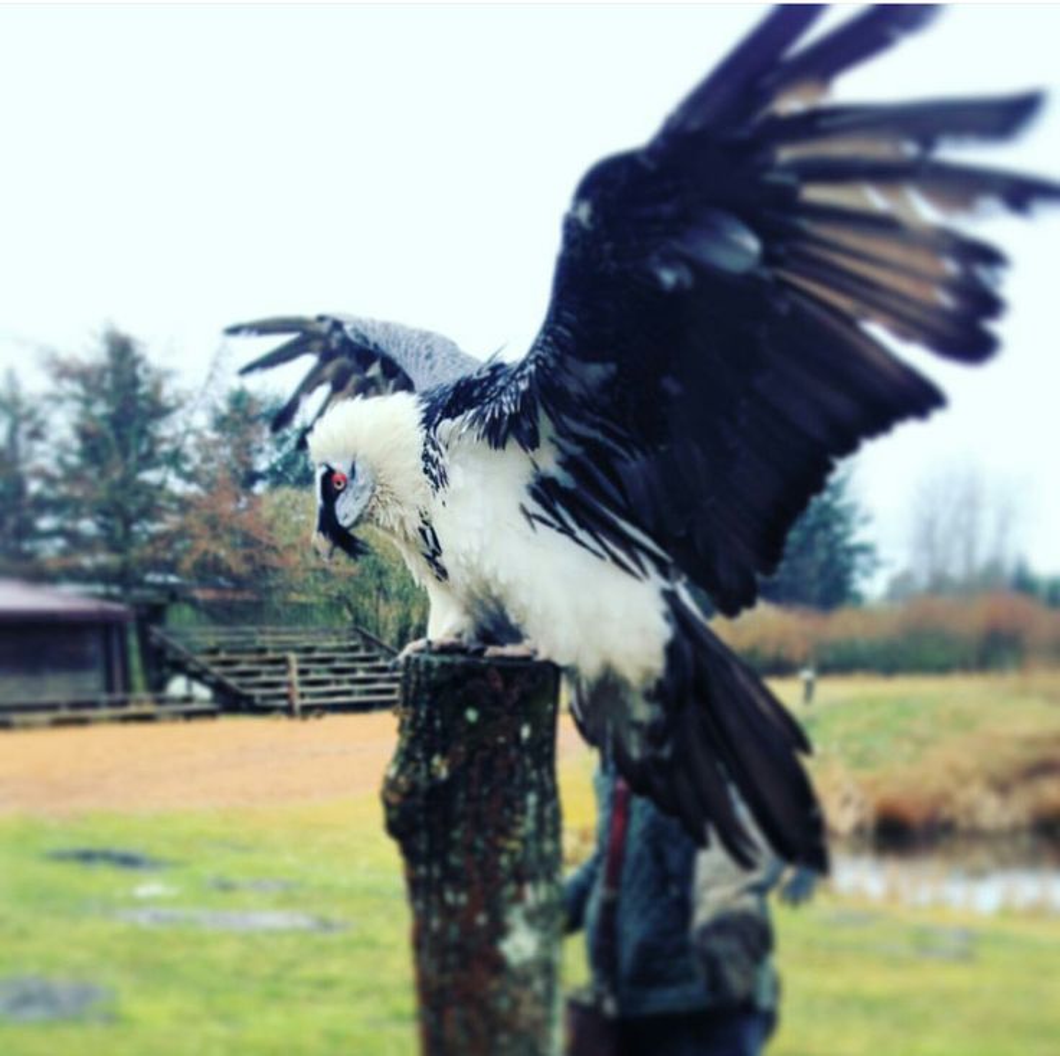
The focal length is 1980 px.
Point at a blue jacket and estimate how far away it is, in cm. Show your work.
Location: (664, 908)
Opposite edges: (601, 770), (707, 1009)
Apparent size = √((707 - 601)² + (1009 - 770)²) = 261 px
Actual size ≈ 62.0 cm
Depth = focal length × actual size / apparent size = 1980 × 62.0 / 261 = 470.3 cm
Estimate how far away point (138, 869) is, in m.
5.468
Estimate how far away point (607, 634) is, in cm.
462.9
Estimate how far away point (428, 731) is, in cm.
477.4
